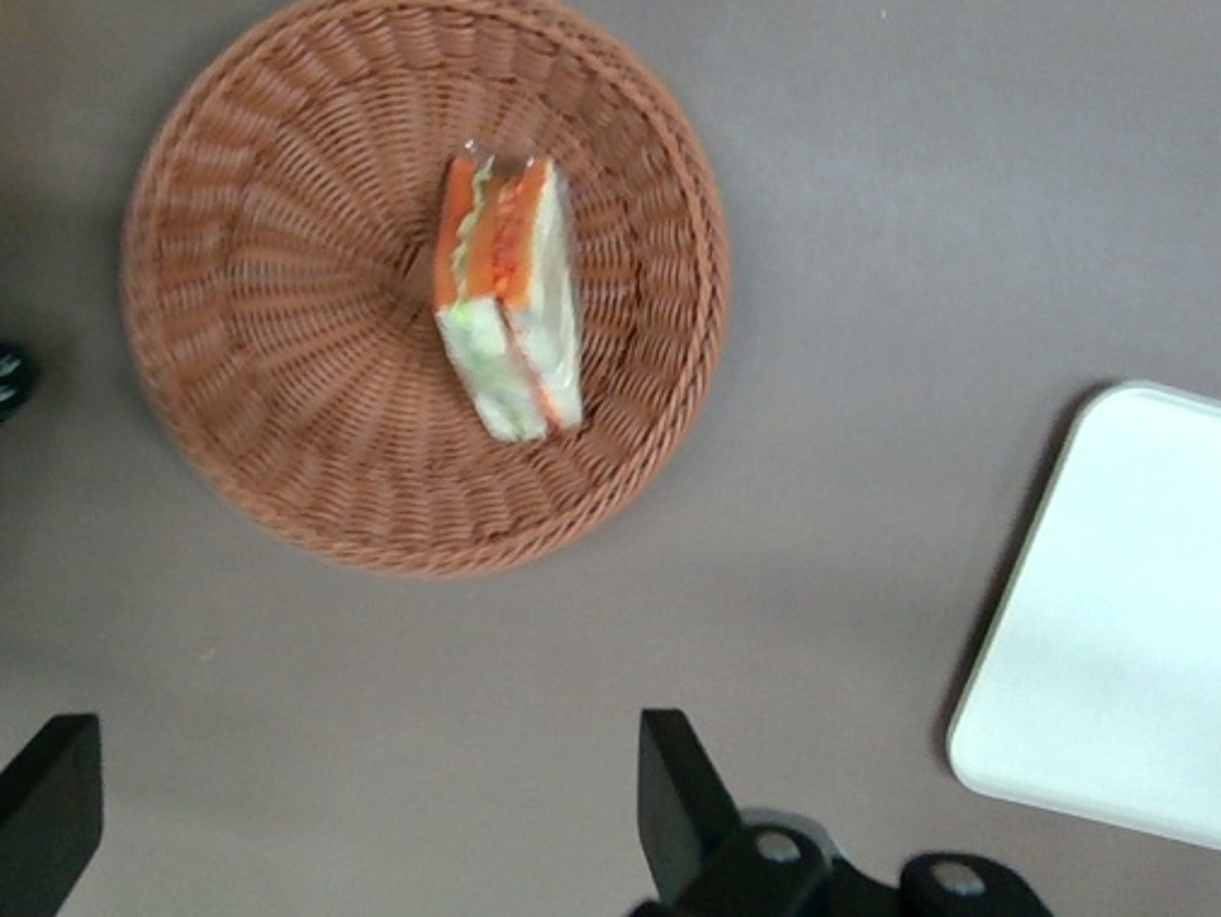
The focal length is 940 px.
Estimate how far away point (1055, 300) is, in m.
0.522
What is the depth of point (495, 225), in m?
0.426
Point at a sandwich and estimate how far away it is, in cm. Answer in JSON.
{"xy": [517, 298], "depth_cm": 37.6}
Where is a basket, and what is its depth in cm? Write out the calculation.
Pixel: (278, 435)
Edge pixels: (175, 107), (677, 441)
Span in the image = √((677 - 175)² + (441 - 107)²) = 603 px
True span ≈ 29.2 cm
Distance from the camera = focal length · true span / span in the image = 940 · 29.2 / 603 = 45.5 cm
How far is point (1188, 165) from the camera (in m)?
0.510
